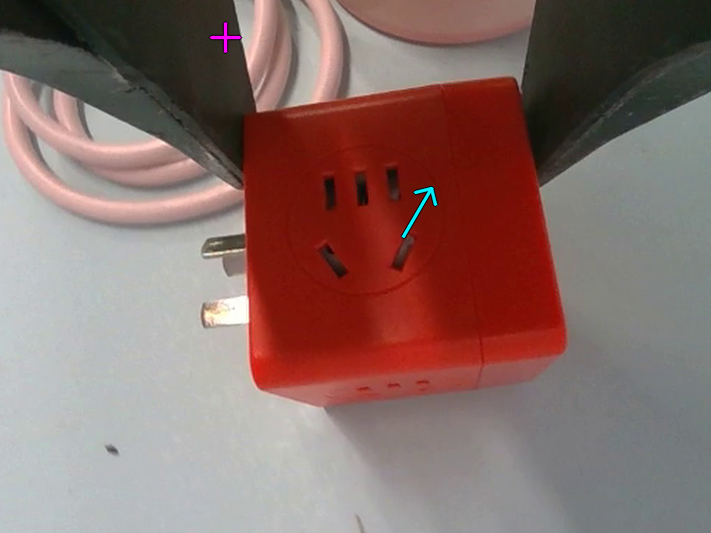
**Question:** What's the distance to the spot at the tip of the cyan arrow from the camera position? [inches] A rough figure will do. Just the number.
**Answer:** 5

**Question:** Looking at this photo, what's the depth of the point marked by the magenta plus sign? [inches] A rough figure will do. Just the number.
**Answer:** 5

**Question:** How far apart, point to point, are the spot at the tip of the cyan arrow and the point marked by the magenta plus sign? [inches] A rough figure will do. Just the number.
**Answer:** 2

